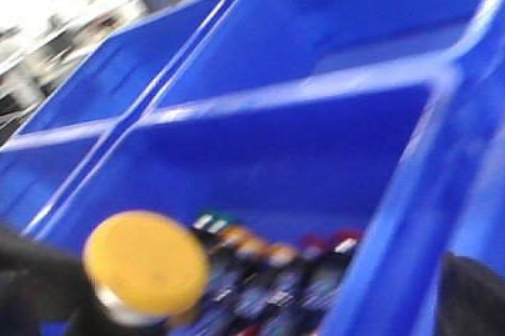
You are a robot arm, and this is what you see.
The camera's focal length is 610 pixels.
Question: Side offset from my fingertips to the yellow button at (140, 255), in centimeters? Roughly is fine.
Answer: 3 centimeters to the left

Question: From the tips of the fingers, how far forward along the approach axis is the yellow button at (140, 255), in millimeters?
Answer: 69 millimeters

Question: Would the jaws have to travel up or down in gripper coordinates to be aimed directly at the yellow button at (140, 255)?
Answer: down

